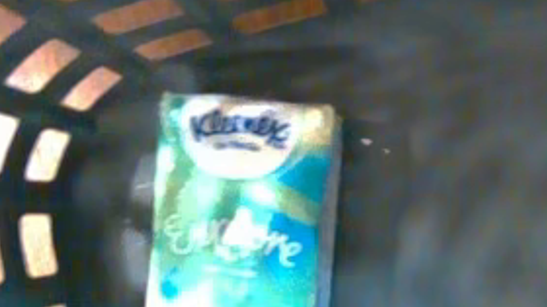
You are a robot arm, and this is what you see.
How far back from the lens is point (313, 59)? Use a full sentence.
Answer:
Relative to the camera, point (313, 59) sits at a depth of 21.0 cm.
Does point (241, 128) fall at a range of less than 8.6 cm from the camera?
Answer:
No
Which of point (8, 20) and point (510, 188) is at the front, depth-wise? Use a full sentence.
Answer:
Between point (8, 20) and point (510, 188), the one that comes first in depth is point (8, 20).
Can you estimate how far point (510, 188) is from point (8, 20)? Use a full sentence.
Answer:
The segment joining point (8, 20) and point (510, 188) has a length of 14.7 cm.
